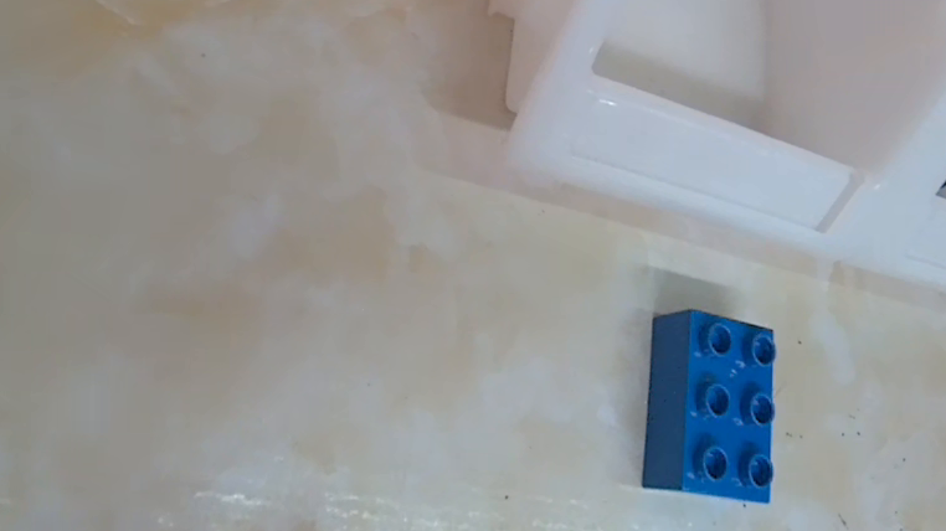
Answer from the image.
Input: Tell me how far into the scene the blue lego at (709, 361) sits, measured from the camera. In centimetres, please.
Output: 24.1 centimeters
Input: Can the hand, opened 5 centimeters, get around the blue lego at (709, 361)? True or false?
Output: true
